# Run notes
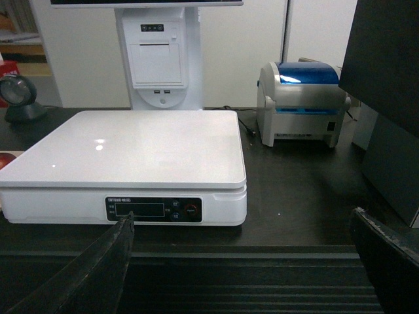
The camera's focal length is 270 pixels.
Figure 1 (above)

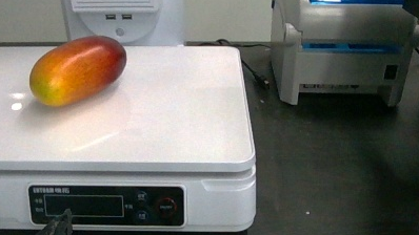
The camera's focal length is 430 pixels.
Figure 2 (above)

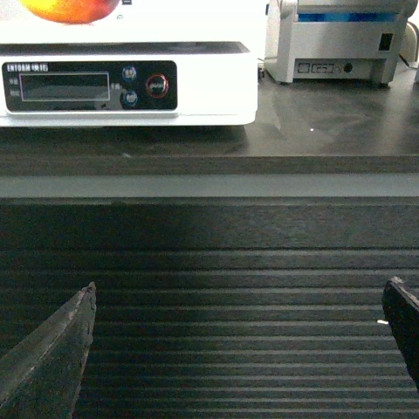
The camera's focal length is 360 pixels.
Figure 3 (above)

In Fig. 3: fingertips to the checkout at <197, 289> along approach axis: 7 inches.
